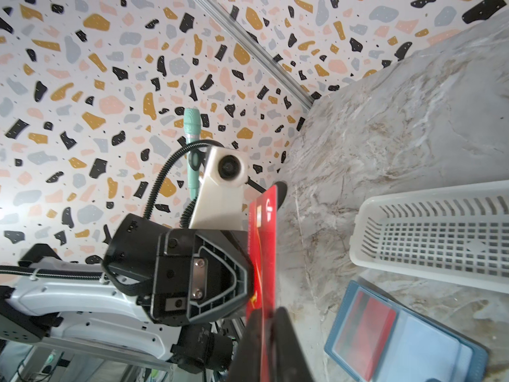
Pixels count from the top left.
1. If the blue-grey card holder at (400, 339) were knocked straight sideways toward the closer of the photo's left and right edges, which edge would it head for, right or left?
right
2. If you stood in front of the camera looking at it, would the blue-grey card holder at (400, 339) be on your left?
yes
